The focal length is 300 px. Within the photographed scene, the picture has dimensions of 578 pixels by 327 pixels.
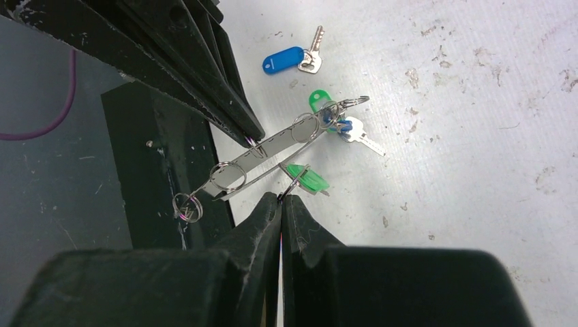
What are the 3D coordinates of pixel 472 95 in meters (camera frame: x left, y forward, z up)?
(-0.180, 0.284, 0.065)

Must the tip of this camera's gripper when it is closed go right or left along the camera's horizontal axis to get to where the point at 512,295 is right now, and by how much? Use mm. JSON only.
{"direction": "right", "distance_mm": 27}

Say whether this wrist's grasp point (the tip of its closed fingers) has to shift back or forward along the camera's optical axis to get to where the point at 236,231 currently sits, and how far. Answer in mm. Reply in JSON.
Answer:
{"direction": "back", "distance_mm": 56}

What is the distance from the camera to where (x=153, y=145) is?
361mm

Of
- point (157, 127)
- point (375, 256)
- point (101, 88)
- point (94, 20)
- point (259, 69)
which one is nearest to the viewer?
point (375, 256)

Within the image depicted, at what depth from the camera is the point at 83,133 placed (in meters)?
0.389

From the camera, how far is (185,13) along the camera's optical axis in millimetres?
134

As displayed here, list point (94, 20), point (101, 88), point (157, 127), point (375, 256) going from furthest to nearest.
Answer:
point (101, 88), point (157, 127), point (94, 20), point (375, 256)

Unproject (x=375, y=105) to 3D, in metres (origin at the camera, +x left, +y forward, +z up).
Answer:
(-0.092, 0.304, 0.059)

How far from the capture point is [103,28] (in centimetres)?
12.3

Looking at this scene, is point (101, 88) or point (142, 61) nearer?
point (142, 61)

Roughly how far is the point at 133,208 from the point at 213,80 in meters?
0.277

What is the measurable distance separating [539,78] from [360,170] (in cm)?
18.4

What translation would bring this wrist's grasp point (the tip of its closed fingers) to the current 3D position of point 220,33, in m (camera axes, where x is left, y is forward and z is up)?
(0.040, 0.040, 0.102)

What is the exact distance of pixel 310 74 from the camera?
12.70 inches

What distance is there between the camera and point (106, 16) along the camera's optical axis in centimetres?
12.2

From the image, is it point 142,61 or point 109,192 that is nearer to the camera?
point 142,61

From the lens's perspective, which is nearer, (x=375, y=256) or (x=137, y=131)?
(x=375, y=256)

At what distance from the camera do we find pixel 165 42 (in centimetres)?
13.6

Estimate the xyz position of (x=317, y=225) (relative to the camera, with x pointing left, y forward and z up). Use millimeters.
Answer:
(-10, 98, -21)

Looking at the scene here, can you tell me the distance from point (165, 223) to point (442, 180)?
0.307m

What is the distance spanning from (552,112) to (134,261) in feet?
1.163

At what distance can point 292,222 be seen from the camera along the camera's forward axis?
102 millimetres

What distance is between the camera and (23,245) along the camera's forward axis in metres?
0.401

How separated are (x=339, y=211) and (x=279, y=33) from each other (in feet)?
0.686

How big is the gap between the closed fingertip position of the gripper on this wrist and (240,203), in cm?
19.1

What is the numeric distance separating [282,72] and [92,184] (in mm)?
283
